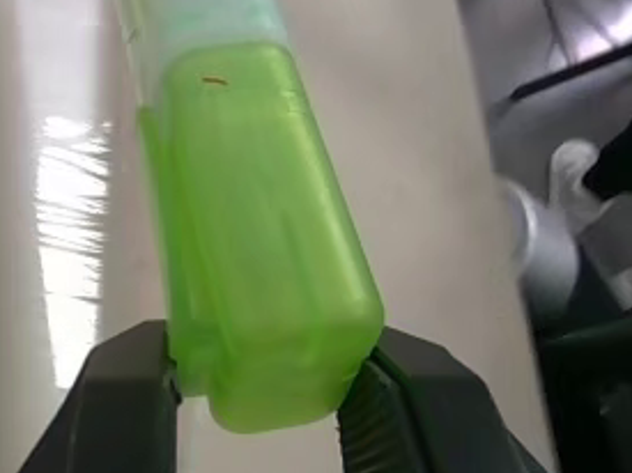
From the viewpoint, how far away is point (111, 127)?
0.15m

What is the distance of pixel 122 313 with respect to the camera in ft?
0.45

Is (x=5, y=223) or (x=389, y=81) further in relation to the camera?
(x=389, y=81)

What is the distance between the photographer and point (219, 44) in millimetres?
105

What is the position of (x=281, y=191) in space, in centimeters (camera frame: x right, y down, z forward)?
(-0.4, -0.5, 9.3)

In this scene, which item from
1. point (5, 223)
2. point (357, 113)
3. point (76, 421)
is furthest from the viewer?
point (357, 113)

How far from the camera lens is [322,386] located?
90 mm

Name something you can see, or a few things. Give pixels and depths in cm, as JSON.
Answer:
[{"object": "cap", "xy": [251, 249], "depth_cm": 8.8}]

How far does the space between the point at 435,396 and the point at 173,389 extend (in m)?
0.03

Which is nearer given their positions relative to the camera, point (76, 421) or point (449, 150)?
point (76, 421)

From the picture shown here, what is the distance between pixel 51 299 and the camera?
0.13 metres

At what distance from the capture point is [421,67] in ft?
0.75

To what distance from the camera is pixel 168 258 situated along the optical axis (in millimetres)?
93

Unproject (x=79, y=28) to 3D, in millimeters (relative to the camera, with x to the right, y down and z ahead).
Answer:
(-43, -38, 162)

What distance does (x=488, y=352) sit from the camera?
189mm

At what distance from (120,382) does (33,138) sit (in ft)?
0.24

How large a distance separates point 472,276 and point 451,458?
0.13 metres
